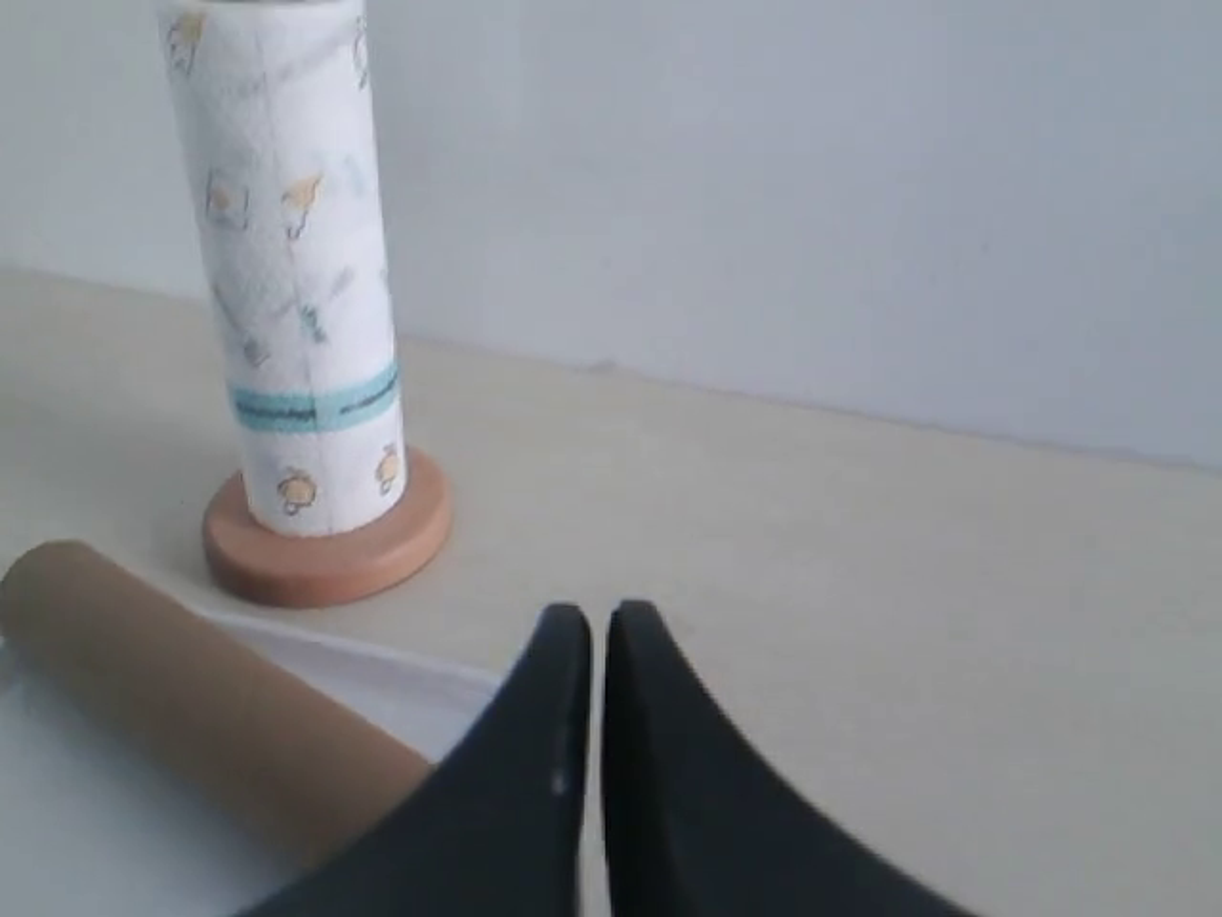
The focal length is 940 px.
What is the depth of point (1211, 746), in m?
0.405
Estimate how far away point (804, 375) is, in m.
0.630
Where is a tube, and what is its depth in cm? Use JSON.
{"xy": [191, 696], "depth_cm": 35.9}
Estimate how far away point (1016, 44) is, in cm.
49.8
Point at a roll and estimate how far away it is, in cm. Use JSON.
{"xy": [289, 249], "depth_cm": 40.4}
